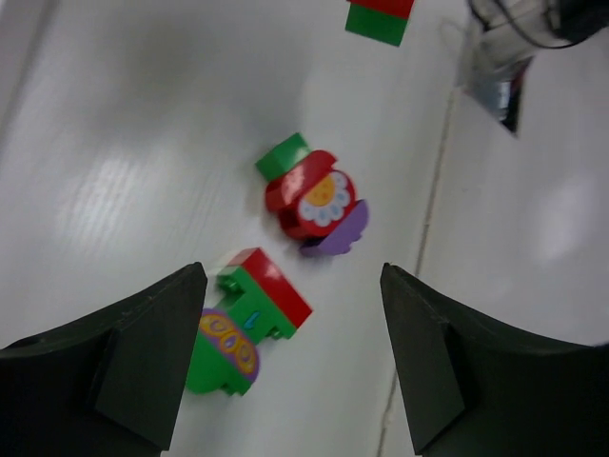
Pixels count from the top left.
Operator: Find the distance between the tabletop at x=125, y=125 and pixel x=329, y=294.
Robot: ~0.203 m
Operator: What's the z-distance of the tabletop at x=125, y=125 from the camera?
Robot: ~0.251 m
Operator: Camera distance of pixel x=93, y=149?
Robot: ~0.239 m
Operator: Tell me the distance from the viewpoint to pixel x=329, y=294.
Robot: ~0.320 m
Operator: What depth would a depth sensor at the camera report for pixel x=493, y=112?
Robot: ~0.481 m
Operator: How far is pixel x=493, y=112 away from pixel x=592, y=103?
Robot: ~0.318 m
